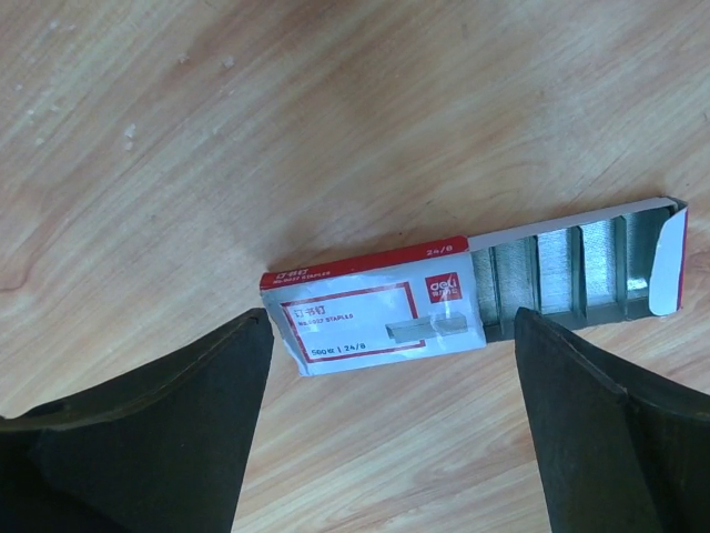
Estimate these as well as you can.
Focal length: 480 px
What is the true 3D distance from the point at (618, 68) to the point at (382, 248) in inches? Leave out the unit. 3.3
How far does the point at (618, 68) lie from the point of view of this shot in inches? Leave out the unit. 4.7
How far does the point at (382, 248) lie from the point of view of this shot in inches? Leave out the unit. 6.1
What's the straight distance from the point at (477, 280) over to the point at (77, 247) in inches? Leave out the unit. 5.3
